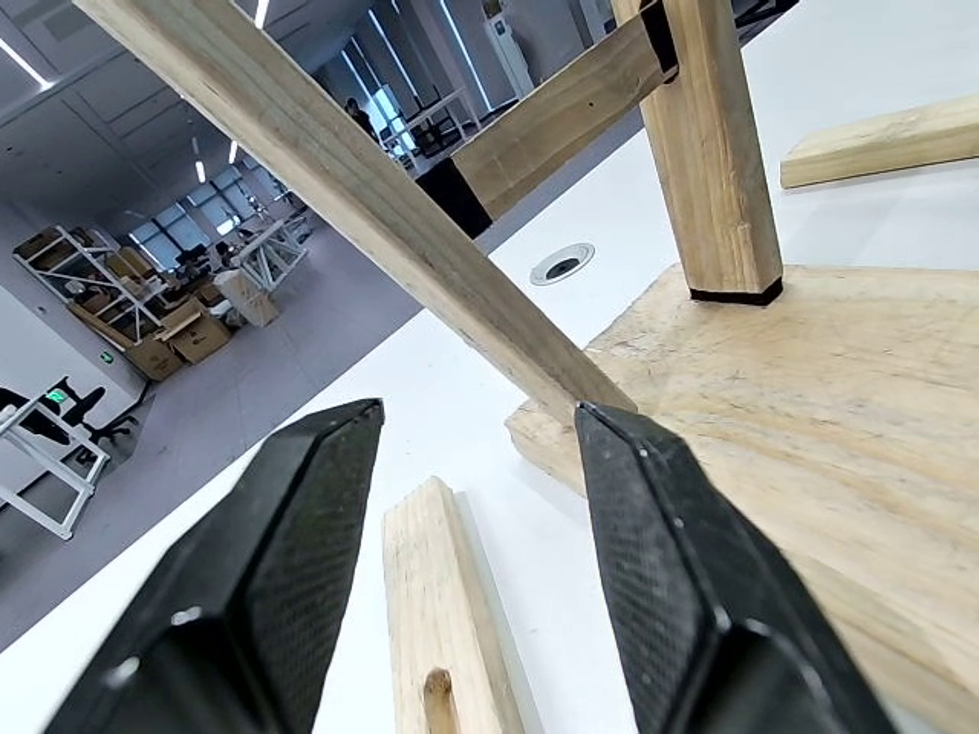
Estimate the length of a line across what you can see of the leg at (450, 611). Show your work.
Actual size ≈ 3.8 cm
Opposite edges: (388, 629), (487, 602)
Size in pixels = sqrt((487 - 388)^2 + (629 - 602)^2) = 103 px
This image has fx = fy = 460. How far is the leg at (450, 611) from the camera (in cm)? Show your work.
Distance from the camera = focal length * actual size / size in pixels = 460 * 3.8 / 103 = 17.0 cm
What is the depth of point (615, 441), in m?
0.078
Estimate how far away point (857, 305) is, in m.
0.172
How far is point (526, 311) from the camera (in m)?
0.151
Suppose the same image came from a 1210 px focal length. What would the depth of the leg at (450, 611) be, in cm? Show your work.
Distance from the camera = focal length * actual size / size in pixels = 1210 * 3.8 / 103 = 44.6 cm
